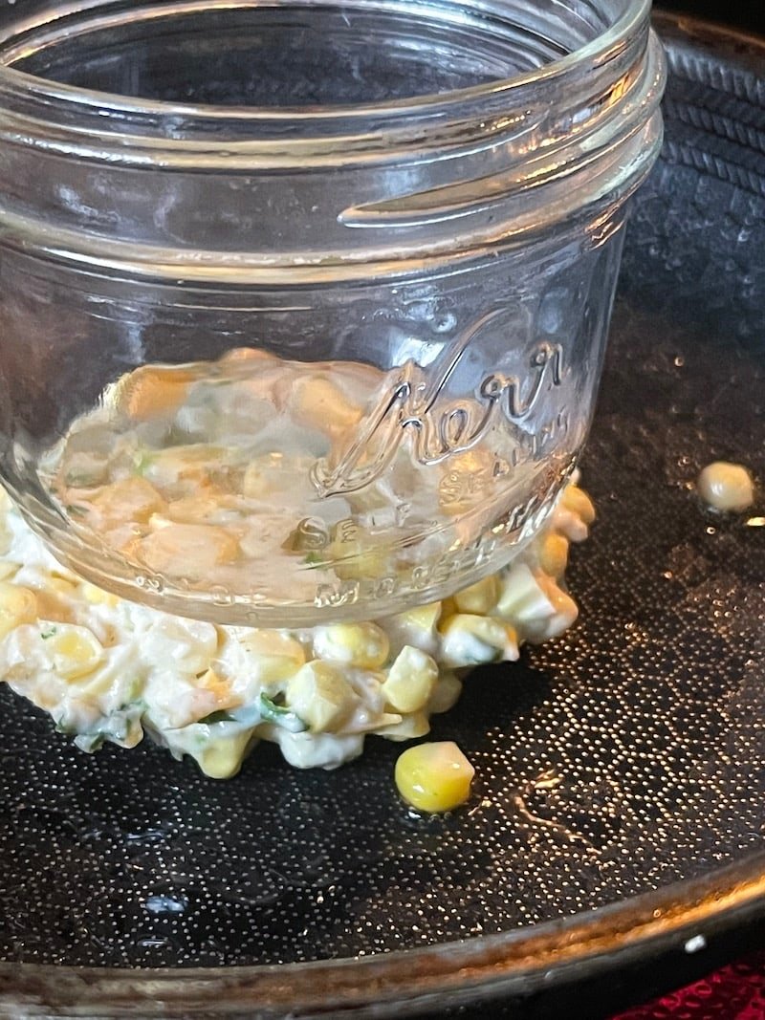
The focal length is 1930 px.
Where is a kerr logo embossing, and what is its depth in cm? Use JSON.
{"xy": [434, 414], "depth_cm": 23.8}
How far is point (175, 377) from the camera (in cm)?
25.0
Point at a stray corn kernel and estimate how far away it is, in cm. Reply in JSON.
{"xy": [433, 776], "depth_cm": 23.3}
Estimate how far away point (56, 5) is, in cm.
27.4
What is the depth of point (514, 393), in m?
0.24
